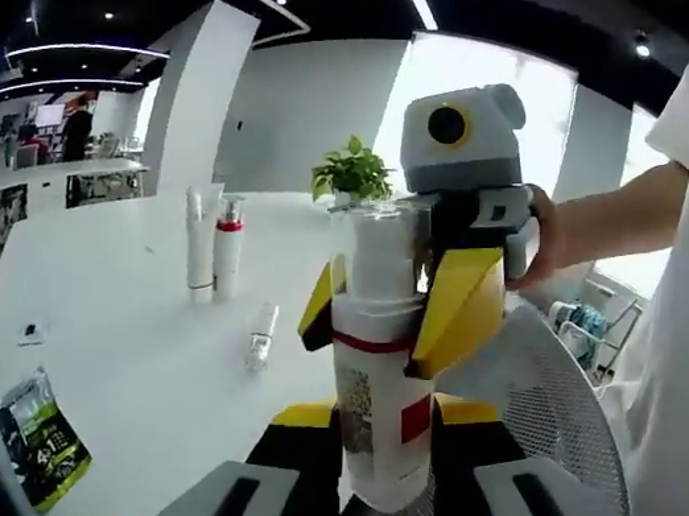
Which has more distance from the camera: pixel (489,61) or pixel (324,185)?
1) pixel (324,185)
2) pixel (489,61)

2)

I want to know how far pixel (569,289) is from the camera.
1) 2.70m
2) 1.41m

2)

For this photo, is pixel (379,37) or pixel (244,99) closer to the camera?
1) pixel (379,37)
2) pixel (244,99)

1)

